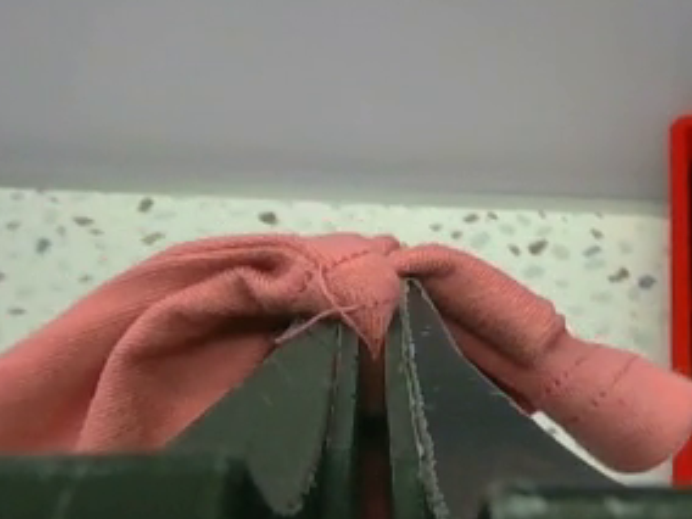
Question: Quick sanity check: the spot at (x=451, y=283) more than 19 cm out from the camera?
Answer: nope

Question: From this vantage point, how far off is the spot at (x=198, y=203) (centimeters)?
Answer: 92.3 cm

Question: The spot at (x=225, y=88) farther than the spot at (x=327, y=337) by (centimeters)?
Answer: 75.5 cm

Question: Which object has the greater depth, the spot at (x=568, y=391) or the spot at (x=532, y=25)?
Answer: the spot at (x=532, y=25)

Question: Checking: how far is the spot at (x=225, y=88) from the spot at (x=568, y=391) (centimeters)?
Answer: 77.0 cm

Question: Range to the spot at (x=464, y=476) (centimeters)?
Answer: 7.4 cm

